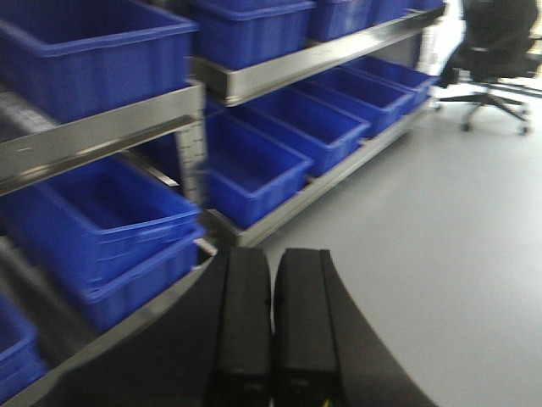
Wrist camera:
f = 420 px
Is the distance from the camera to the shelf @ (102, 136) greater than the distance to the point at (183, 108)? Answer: nope
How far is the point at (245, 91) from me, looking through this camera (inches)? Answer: roughly 47.2 inches
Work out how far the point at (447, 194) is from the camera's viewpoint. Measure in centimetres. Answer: roughly 210.3 centimetres
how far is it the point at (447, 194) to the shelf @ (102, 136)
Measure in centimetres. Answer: roughly 176.2 centimetres
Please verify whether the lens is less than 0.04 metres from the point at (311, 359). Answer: nope
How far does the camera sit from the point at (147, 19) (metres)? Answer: roughly 1.018 metres
